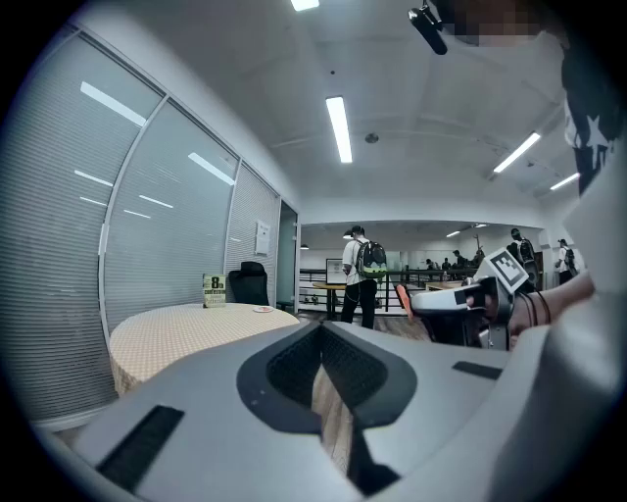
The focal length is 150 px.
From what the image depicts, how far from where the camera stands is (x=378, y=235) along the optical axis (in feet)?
13.996

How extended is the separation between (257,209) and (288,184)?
1245 millimetres

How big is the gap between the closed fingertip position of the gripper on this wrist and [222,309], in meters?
1.134

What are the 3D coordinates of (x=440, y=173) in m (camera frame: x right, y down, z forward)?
(2.922, -1.810, 2.611)

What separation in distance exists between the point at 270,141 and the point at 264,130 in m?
0.238

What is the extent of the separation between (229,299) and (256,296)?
30.6 cm

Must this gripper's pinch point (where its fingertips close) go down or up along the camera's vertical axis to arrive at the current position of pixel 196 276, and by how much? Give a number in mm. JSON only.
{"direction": "down", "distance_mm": 183}

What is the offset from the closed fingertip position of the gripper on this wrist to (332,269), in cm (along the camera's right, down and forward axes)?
(30.7, 28.5, 253.1)

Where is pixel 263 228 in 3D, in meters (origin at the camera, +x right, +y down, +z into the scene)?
(-0.774, -0.320, 2.120)

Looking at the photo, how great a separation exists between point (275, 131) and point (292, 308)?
3.467 metres

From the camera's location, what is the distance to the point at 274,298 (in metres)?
2.409

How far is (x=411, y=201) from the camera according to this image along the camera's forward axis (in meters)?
2.856

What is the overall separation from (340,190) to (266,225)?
6.646 ft

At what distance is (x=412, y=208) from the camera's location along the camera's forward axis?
2.851 meters

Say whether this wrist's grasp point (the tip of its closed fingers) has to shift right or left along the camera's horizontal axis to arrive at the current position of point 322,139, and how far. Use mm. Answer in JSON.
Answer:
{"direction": "right", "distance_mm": 125}

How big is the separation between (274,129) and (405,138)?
2.283m

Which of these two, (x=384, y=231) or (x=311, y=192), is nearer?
(x=311, y=192)

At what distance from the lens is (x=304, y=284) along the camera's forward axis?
162.72 inches

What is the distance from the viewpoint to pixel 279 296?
297.3 cm

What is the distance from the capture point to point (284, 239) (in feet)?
10.670

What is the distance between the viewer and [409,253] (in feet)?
13.141

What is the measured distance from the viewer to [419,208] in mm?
2808

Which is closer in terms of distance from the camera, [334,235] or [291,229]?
[291,229]

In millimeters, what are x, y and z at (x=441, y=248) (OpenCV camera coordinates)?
(3857, -58, 3730)

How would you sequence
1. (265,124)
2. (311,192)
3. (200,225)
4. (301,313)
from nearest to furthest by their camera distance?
(200,225) < (265,124) < (301,313) < (311,192)

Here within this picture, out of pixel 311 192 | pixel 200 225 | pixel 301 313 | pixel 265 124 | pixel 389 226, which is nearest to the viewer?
pixel 200 225

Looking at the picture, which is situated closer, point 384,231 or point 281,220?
point 281,220
